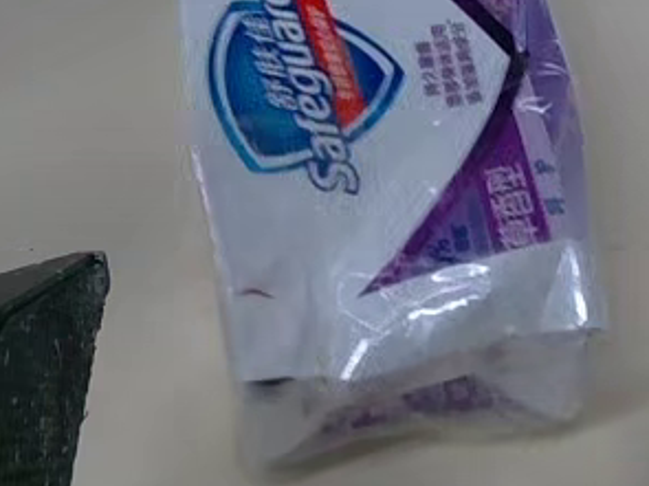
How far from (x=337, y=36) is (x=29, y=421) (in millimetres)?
80

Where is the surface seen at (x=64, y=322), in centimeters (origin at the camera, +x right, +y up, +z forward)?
(-2.7, -0.8, 9.0)

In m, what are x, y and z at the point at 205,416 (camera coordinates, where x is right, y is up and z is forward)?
(-0.019, -0.028, 0.140)

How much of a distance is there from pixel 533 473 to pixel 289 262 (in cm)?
5.5

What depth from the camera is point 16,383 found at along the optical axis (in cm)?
7.4

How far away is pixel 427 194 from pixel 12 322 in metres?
0.07

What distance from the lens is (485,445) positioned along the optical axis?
0.14 m

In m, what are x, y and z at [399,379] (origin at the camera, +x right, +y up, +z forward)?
(0.010, -0.018, 0.114)

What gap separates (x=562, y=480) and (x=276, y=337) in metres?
0.06

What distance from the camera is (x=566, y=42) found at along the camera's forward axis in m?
0.17

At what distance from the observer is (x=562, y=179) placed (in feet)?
0.40

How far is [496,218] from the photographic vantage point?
118mm

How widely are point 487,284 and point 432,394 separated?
0.77 inches

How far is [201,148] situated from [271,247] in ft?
0.06

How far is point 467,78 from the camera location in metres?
0.13

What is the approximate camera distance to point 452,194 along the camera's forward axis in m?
0.12

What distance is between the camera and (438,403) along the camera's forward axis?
12.7cm

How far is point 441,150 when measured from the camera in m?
0.12
